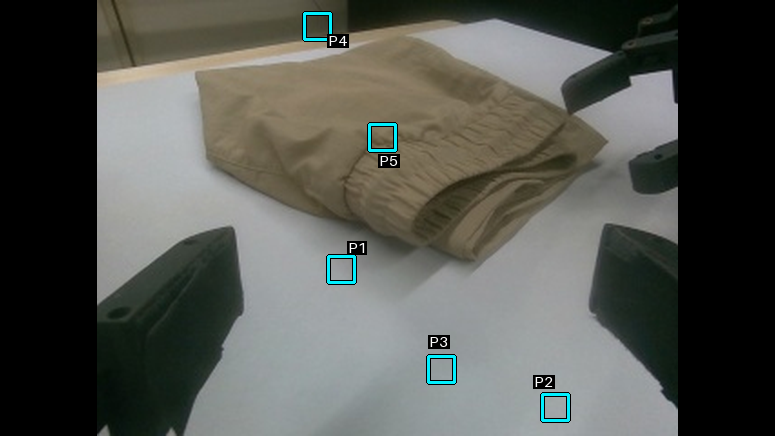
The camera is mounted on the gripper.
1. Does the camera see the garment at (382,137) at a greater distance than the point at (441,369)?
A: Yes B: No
A
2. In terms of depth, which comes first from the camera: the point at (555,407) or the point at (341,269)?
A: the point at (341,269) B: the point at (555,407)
B
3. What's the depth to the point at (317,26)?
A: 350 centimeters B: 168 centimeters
B
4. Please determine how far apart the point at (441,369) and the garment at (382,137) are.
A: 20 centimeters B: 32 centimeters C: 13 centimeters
C
